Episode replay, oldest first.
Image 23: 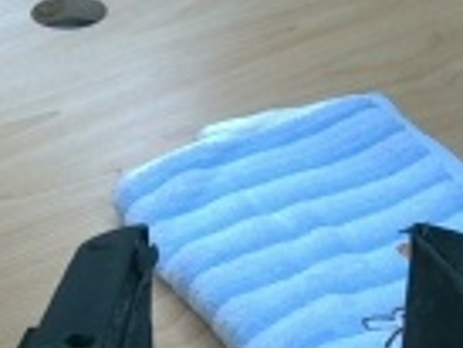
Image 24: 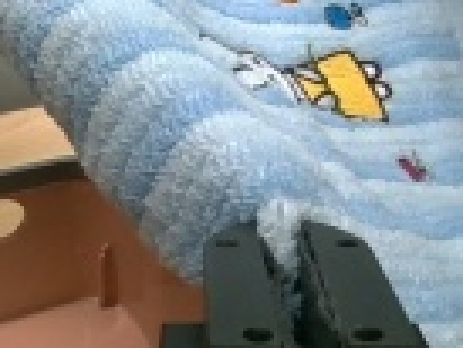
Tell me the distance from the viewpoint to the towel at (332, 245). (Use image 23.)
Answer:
Approximately 30.1 cm.
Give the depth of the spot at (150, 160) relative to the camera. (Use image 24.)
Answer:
I'd estimate 13.1 cm.
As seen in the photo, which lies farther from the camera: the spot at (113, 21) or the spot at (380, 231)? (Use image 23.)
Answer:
the spot at (113, 21)
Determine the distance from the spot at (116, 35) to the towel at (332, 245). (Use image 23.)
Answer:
They're about 23.6 cm apart.
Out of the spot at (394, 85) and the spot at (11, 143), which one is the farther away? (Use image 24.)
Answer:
The spot at (11, 143) is more distant.
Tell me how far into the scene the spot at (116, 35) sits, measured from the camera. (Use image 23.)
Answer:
Roughly 47.1 cm from the viewpoint.
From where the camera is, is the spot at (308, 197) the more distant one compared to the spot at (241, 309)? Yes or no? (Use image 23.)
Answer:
Yes.
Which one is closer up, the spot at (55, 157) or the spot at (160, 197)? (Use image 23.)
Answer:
The spot at (160, 197) is in front.
